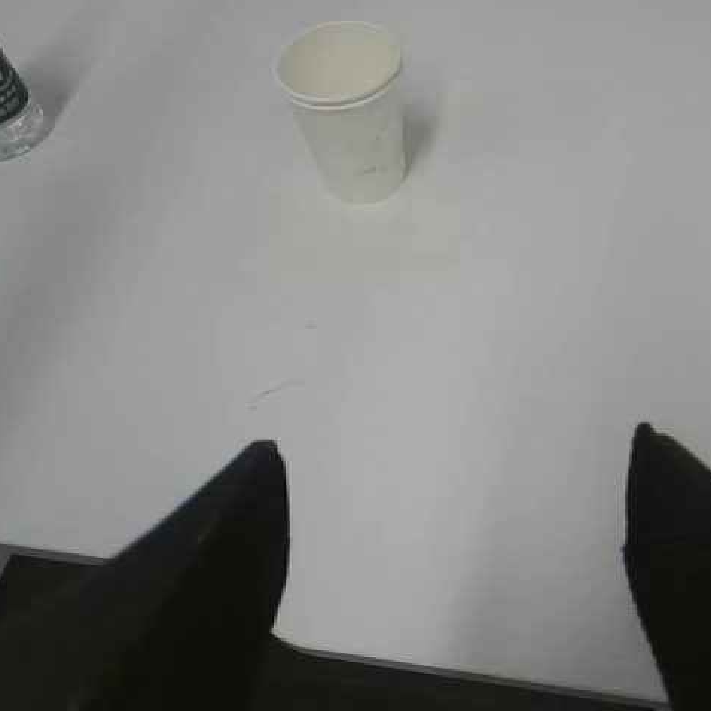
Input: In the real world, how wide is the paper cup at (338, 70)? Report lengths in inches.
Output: 2.3 in.
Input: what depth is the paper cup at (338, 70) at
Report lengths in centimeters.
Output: 43.9 cm.
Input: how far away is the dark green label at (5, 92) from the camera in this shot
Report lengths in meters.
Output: 0.483 m.
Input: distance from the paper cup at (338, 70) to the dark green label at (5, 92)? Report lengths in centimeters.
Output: 23.0 cm.
